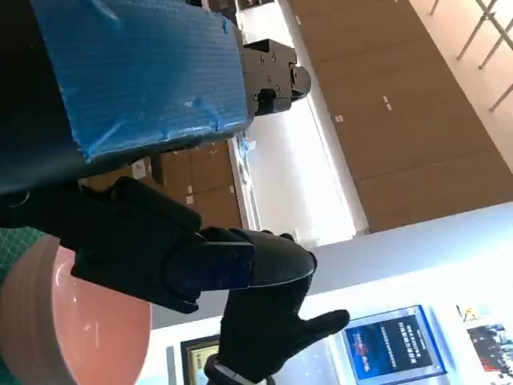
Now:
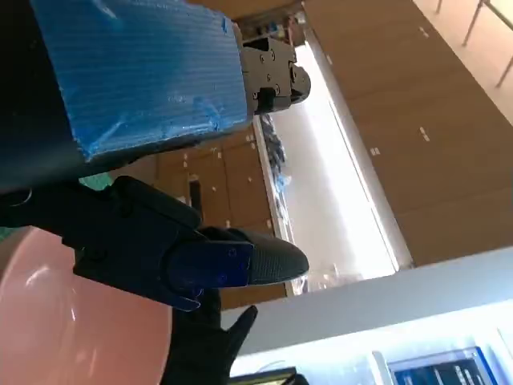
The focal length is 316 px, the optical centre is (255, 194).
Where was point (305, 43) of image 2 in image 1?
[275, 2]
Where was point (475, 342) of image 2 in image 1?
[419, 302]
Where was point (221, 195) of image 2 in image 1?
[183, 159]
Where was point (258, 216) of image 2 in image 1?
[220, 182]
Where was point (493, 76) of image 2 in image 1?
[456, 48]
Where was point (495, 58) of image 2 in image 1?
[458, 29]
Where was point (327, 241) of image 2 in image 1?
[289, 207]
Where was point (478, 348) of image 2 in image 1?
[419, 306]
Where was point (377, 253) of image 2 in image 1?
[336, 219]
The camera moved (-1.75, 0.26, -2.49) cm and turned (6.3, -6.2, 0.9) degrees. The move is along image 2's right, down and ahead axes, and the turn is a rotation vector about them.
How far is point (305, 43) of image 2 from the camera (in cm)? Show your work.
In image 1: (275, 2)
Lens distortion: small
Corrected for the turn = (275, 2) rotated by (-6.3, 6.2, -0.9) degrees = (305, 44)
Parallax in y = 44 - 43 = 1 px, too small to triangulate
Estimated depth ≈ 330.3 cm
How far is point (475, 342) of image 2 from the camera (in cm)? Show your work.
In image 1: (419, 302)
Lens distortion: small
Corrected for the turn = (419, 302) rotated by (-6.3, 6.2, -0.9) degrees = (477, 348)
Parallax in y = 348 - 342 = 6 px, too small to triangulate
Estimated depth ≈ 101.3 cm
